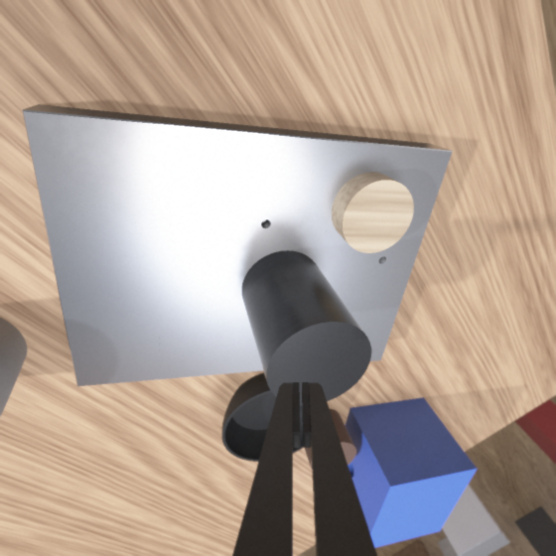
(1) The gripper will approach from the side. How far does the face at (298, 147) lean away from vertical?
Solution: ~90 degrees
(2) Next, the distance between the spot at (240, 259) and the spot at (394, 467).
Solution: ~7 inches
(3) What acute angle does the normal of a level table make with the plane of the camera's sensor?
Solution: ~56 degrees
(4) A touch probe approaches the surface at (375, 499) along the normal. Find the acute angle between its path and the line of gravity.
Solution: ~90 degrees
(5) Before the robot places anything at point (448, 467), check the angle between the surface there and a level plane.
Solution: ~90 degrees
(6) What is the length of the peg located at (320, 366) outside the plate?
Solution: ~2 inches
